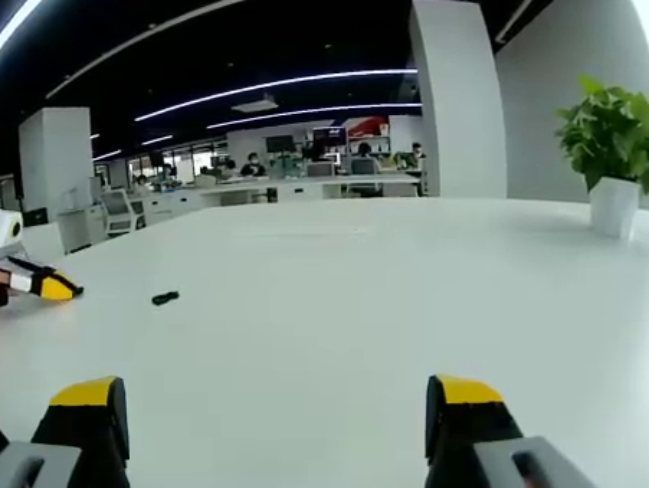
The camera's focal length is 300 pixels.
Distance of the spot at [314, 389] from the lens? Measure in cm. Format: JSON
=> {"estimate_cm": 18.8}
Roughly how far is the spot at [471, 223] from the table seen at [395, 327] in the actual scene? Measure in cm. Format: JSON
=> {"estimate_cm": 47.5}
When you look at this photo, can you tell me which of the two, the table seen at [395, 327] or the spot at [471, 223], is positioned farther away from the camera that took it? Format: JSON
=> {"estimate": "spot at [471, 223]"}
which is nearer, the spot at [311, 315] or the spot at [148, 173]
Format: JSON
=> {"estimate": "spot at [311, 315]"}
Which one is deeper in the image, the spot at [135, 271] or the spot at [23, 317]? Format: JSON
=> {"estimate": "spot at [135, 271]"}
